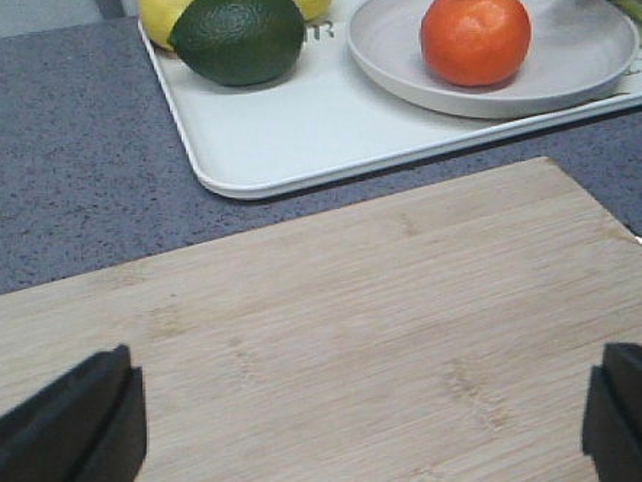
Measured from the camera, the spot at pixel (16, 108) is 0.466 meters away.
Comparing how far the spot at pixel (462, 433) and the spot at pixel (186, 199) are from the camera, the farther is the spot at pixel (186, 199).
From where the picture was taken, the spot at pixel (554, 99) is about 0.413 meters away.
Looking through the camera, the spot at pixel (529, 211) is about 0.351 meters away.
